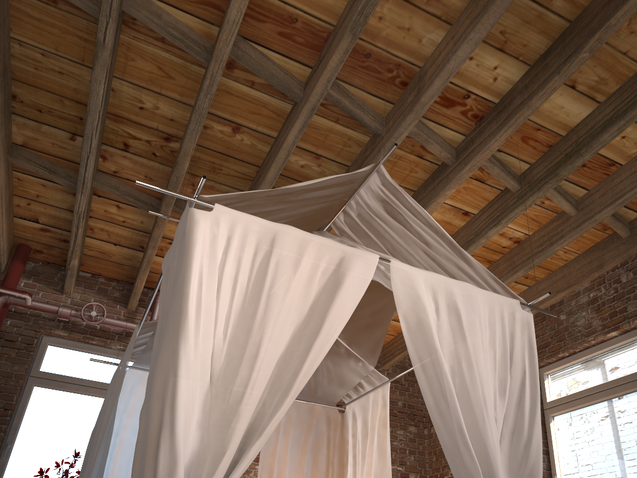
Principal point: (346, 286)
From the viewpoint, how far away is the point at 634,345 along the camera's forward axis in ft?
14.4

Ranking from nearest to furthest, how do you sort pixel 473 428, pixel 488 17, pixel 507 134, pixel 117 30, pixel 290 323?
pixel 290 323, pixel 473 428, pixel 488 17, pixel 117 30, pixel 507 134

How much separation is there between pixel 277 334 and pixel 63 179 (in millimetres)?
2928

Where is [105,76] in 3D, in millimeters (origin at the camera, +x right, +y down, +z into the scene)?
(-1390, -1210, 3160)

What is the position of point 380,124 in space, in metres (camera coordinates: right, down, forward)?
(0.22, -1.07, 3.63)

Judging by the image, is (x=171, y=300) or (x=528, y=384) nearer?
(x=171, y=300)

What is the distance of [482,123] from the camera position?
367cm

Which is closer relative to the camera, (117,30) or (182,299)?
(182,299)

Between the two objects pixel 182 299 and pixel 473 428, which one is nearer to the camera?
pixel 182 299

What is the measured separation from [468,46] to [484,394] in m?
1.84

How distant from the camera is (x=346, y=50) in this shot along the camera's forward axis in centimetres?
298

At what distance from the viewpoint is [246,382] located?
199cm

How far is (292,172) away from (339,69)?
3.92ft

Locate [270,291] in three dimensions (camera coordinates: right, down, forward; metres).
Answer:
(-0.30, 0.02, 2.19)

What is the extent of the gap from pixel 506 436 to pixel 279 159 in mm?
2268

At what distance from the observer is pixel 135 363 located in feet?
13.2

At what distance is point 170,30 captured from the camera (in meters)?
3.07

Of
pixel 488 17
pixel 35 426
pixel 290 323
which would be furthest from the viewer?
pixel 35 426

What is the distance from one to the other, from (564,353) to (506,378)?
8.50 feet

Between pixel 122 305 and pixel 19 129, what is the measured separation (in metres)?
2.07

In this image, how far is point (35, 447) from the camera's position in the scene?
4.72 meters

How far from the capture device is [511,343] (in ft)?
8.93

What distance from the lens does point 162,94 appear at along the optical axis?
3.58m
